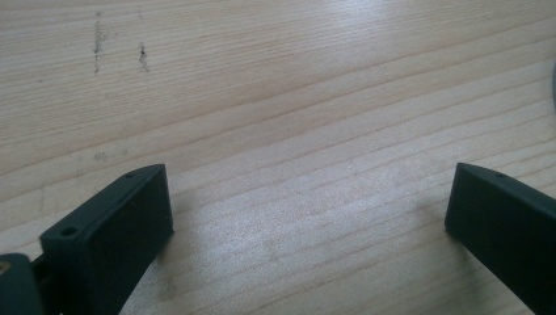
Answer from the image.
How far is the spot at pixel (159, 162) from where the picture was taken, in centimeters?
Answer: Close to 10.9 centimeters.
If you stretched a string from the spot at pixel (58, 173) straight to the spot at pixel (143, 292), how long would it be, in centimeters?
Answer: Around 5.7 centimeters.
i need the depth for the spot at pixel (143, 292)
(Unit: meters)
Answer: Roughly 0.091 meters.
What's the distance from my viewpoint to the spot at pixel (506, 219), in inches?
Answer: About 2.4 inches from the camera.
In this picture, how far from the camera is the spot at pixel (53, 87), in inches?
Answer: The camera is 4.9 inches from the spot at pixel (53, 87).
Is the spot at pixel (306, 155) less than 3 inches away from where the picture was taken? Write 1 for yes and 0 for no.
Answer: 0
